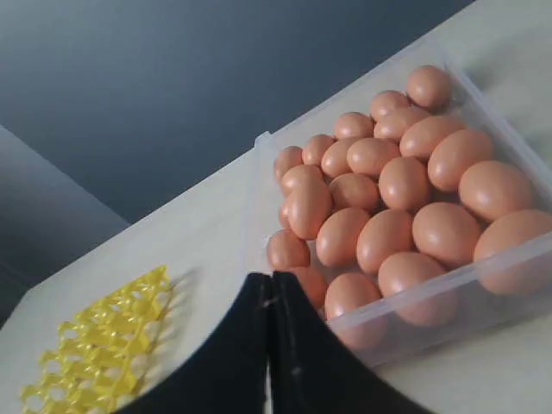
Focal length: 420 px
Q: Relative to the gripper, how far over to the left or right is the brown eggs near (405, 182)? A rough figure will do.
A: 0.11 meters right.
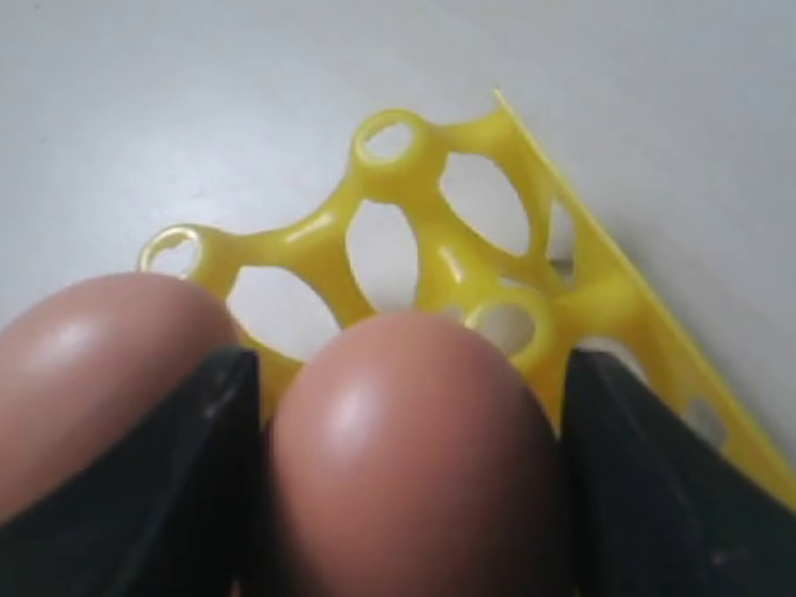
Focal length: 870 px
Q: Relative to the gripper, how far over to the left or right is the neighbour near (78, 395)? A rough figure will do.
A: 0.05 meters left.
